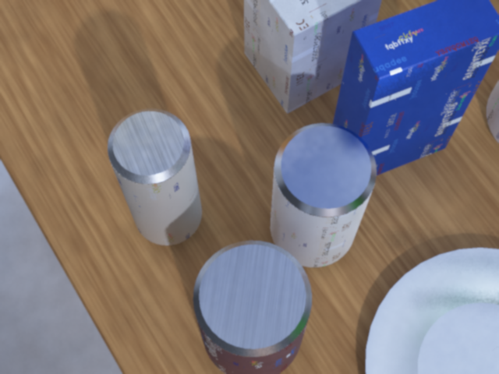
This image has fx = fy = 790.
What's the distance from my viewpoint to the can at pixel (252, 308)?
Options: 25 cm | 49 cm | 95 cm | 184 cm
49 cm
Where along the depth axis is the box at pixel (415, 77), counting from the camera?
Options: 49 cm | 26 cm
49 cm
Which sits in front relative to the camera, the spot at pixel (248, 213) or the spot at pixel (284, 354)?
Options: the spot at pixel (248, 213) | the spot at pixel (284, 354)
the spot at pixel (284, 354)
